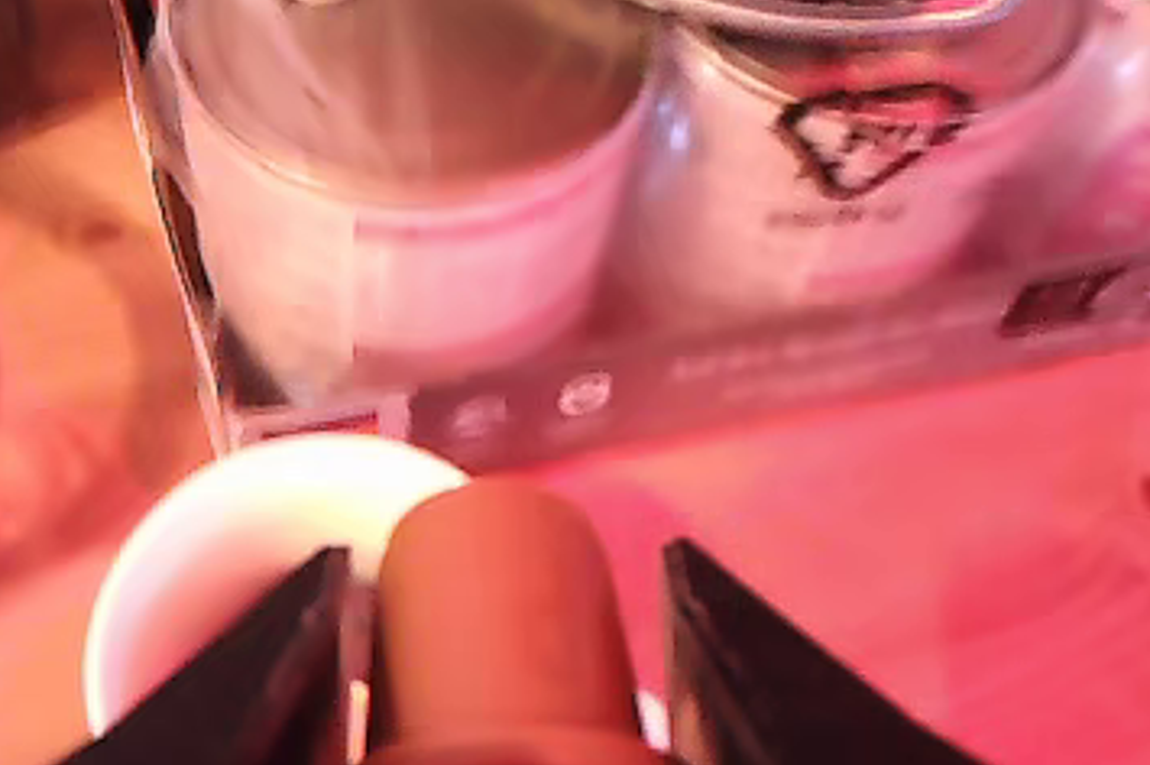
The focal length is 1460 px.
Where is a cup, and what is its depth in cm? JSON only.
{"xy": [202, 562], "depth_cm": 28.5}
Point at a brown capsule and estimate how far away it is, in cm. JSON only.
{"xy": [500, 756], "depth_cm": 9.5}
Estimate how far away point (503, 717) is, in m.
0.10
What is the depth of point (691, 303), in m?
0.34
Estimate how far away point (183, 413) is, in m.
0.37
